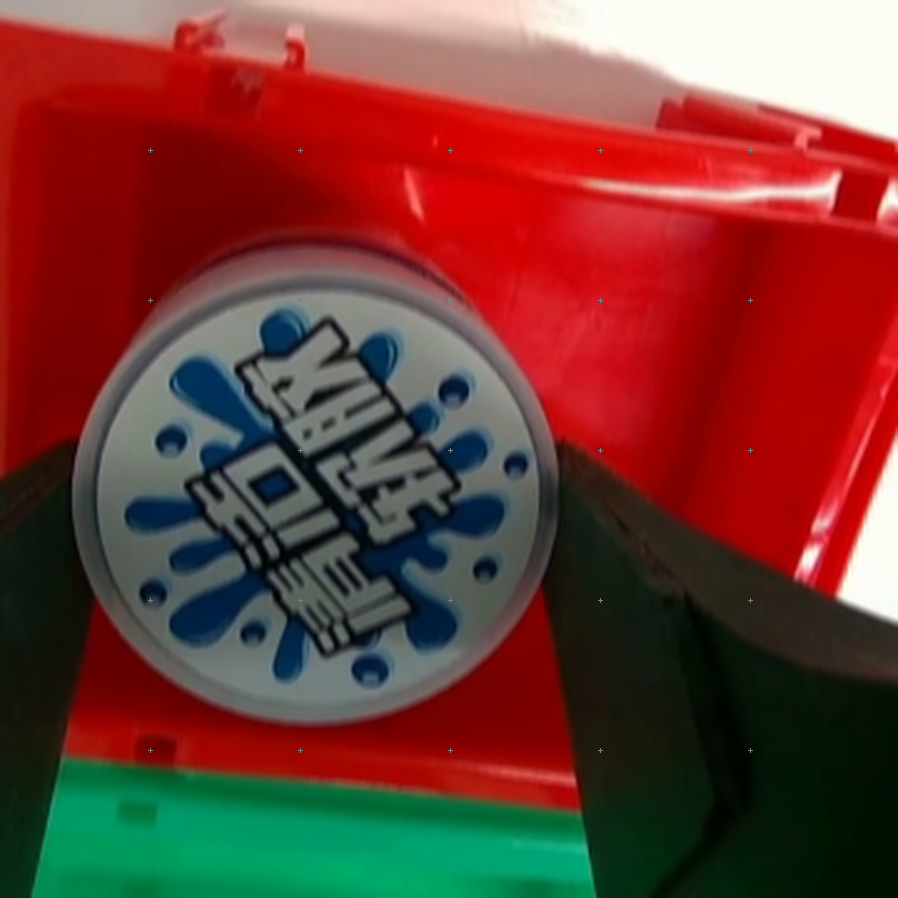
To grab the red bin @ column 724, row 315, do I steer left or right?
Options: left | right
right
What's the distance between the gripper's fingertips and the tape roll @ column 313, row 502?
22 millimeters
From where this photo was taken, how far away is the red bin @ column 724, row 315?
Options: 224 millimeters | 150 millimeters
224 millimeters
